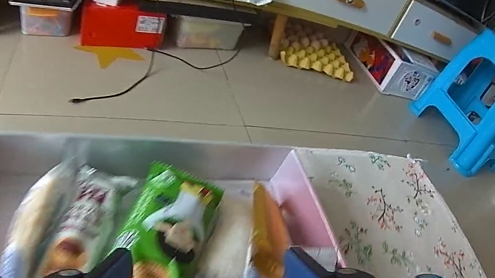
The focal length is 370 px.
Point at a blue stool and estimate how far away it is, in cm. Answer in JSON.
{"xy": [484, 142], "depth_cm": 99.6}
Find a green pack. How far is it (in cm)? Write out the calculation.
Location: (165, 230)
Edges: (127, 217), (200, 249)
Span in pixels = sqrt((200 - 127)^2 + (249 - 217)^2) = 80 px
Actual span: about 4.8 cm
Depth = focal length * actual span / span in pixels = 370 * 4.8 / 80 = 22.2 cm
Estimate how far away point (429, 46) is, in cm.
114.6
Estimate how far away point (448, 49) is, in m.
1.165
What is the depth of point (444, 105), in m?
1.117
